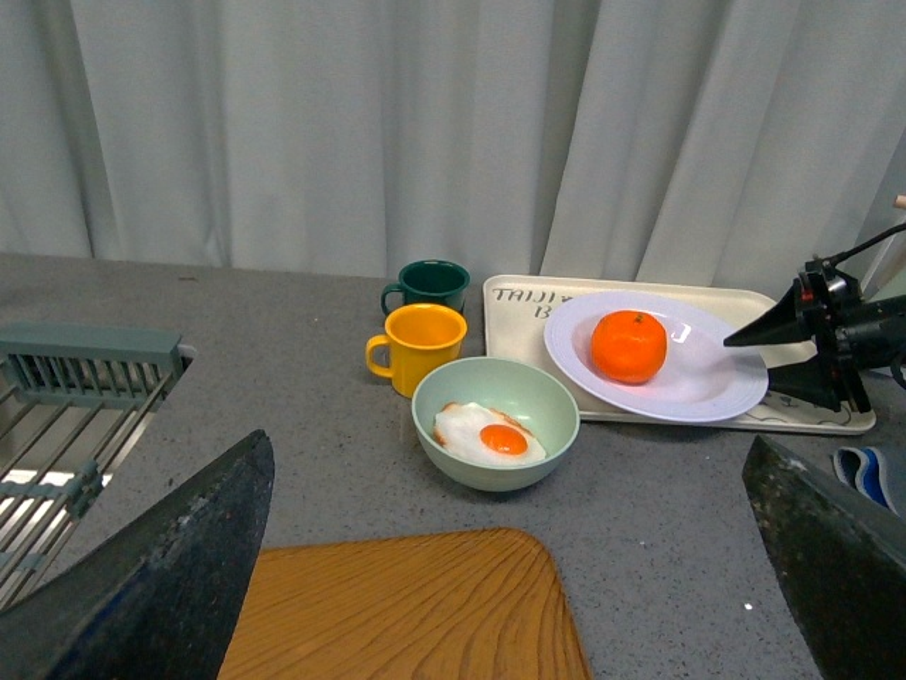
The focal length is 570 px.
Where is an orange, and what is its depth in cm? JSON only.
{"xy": [627, 339], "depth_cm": 54.6}
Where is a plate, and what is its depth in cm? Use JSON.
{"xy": [709, 381], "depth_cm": 58.1}
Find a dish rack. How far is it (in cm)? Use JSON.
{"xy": [82, 388], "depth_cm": 61.8}
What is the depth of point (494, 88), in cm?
60.4
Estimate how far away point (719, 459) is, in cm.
50.0
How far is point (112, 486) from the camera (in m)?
0.436
